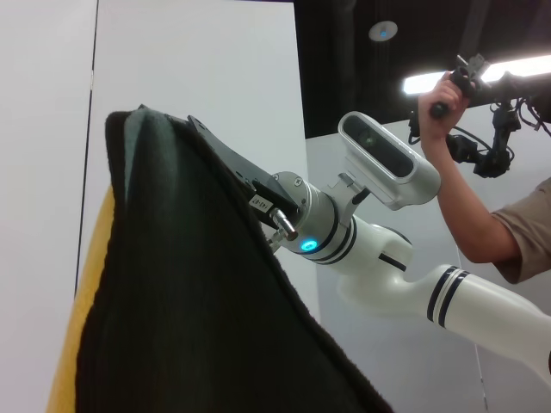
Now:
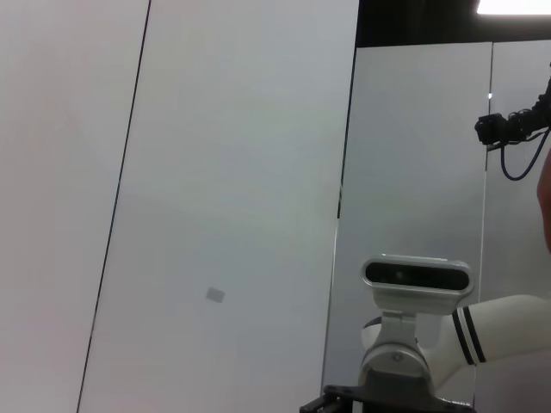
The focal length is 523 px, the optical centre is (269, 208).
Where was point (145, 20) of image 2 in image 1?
[86, 140]
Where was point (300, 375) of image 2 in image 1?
out of view
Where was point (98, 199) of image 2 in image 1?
[51, 342]
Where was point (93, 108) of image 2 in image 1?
[36, 241]
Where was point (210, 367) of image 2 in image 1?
out of view
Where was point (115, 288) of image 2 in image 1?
out of view
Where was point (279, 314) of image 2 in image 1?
out of view
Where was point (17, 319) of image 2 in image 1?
out of view
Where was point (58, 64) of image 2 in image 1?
out of view
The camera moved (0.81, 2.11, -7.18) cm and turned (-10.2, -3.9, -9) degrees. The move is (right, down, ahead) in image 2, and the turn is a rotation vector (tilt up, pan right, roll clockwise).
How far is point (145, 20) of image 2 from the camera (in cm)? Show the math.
In image 1: (86, 140)
Lens distortion: small
Corrected for the turn = (86, 140) rotated by (10.2, 3.9, 9) degrees = (138, 19)
Shift in x = 138 - 145 = -7 px, too small to triangulate
Depth by eye ~ 90.3 cm
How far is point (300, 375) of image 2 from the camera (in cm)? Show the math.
In image 1: out of view, so can't triangulate
Depth by eye ~ 82.0 cm
